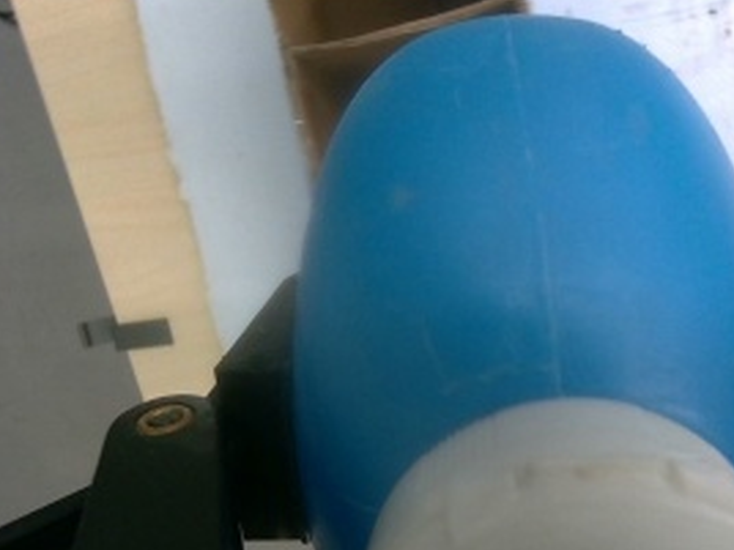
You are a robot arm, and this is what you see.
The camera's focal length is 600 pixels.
(1) Check which of the bottle near (532, 258) and pixel (193, 266) is farther from the camera.
Solution: pixel (193, 266)
(2) distance from camera to pixel (628, 23)? [centimetres]
Solution: 37.0 cm
(3) Tell me whether pixel (480, 368) is closer to the camera than pixel (206, 56).
Solution: yes
(4) Determine whether pixel (699, 9) is located at a distance greater than 30 cm from the camera.
Solution: yes
(5) Determine whether pixel (475, 389) is positioned farther from the camera than pixel (9, 403).
Solution: no
(6) Based on this photo, what's the distance between the bottle near (532, 258) and pixel (628, 23)? [centimetres]
Solution: 37.8 cm
